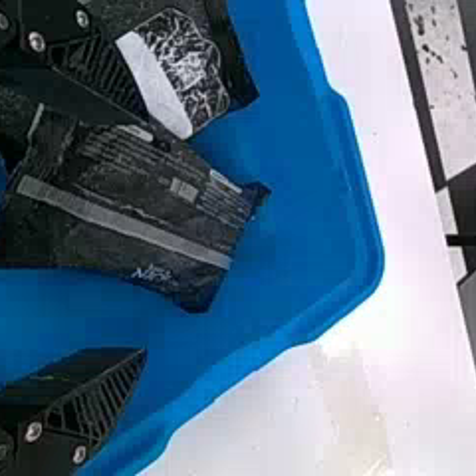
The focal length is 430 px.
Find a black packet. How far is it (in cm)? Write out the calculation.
Pixel: (119, 209)
Edge pixels: (8, 183), (240, 236)
Size in pixels = sqrt((240 - 8)^2 + (236 - 183)^2) = 238 px
Real size: about 10.7 cm
Depth = focal length * real size / size in pixels = 430 * 10.7 / 238 = 19.3 cm
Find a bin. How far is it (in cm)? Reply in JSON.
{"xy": [20, 316], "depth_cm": 20.7}
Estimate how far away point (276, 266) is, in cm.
28.3
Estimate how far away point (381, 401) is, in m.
0.38
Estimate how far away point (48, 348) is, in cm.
21.5
